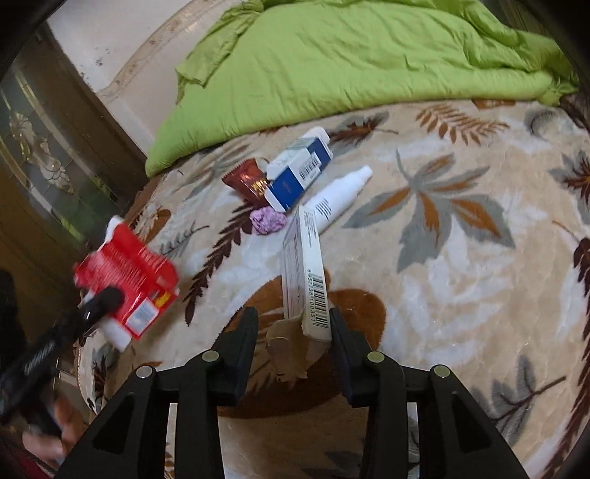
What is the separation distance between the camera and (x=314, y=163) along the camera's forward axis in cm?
25.1

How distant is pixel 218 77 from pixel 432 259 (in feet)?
1.887

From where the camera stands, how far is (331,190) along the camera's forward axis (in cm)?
20.0

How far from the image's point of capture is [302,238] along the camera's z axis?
14.6cm

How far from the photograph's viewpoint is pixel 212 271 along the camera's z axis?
0.234 m

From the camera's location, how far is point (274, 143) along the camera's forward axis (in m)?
0.376

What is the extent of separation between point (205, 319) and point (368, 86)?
442mm

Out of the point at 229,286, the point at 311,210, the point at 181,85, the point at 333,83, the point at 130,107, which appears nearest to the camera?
the point at 311,210

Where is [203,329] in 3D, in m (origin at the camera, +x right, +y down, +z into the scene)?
(-0.081, 0.069, 0.190)

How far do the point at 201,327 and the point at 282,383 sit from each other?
3.88 inches

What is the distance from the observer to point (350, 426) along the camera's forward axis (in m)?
0.101

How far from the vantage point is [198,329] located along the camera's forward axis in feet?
0.628

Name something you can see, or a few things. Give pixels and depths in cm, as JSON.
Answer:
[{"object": "blue-and-white box", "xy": [295, 177], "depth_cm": 23.4}, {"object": "white tube", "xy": [337, 197], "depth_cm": 19.7}, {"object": "brown sachet", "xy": [247, 181], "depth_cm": 25.0}, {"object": "long white box", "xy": [306, 273], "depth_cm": 12.5}, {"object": "leaf-patterned blanket", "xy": [461, 258], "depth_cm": 13.3}, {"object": "crumpled purple wad", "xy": [268, 220], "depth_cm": 22.4}]

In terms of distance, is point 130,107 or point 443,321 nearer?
point 443,321

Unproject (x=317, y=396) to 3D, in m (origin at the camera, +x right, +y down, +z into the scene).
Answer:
(0.017, 0.089, 0.121)

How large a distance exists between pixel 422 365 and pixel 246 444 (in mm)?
127

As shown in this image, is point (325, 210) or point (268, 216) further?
point (268, 216)

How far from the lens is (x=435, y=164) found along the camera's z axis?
0.640ft
